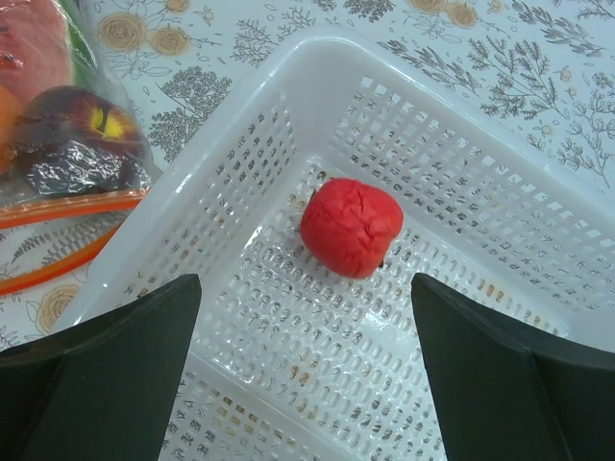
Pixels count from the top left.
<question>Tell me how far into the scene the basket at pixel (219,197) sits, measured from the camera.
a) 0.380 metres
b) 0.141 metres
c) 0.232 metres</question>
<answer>c</answer>
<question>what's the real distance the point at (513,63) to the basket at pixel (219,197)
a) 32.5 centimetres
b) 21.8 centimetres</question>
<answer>a</answer>
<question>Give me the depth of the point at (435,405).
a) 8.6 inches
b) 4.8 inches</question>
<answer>b</answer>
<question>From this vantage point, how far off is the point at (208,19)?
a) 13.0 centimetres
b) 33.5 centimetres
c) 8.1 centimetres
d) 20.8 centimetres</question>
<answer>b</answer>
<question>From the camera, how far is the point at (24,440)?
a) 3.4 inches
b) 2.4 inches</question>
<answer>b</answer>
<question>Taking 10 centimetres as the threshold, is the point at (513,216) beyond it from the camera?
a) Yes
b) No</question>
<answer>a</answer>
